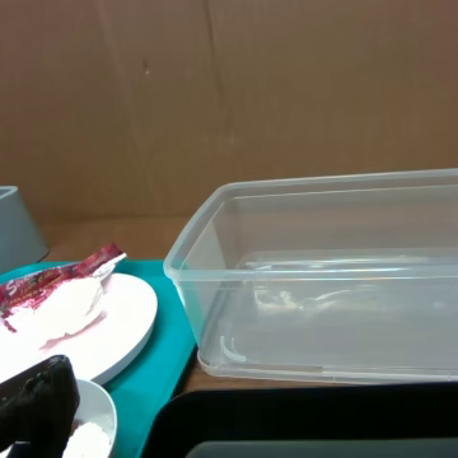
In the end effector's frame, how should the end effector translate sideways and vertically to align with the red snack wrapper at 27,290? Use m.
0.256 m to the left and 0.166 m down
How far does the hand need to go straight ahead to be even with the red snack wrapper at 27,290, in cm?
28.8 cm
